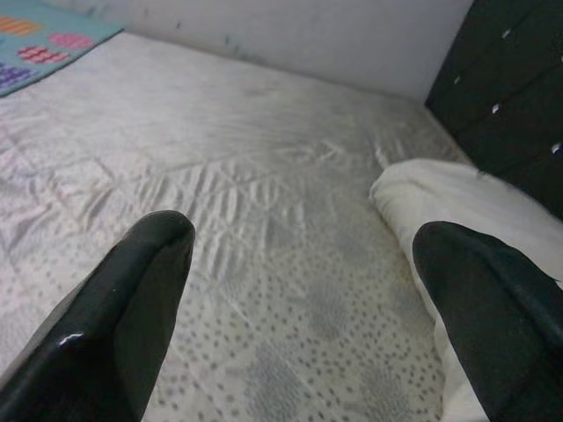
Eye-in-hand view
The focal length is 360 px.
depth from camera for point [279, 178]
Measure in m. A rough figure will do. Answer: about 0.81 m
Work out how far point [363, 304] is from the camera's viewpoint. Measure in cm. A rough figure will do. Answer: about 58 cm
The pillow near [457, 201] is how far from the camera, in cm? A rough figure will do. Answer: about 61 cm
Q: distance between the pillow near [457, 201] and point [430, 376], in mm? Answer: about 288 mm
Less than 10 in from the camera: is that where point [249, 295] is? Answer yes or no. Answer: no
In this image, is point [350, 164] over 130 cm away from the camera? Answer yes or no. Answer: no
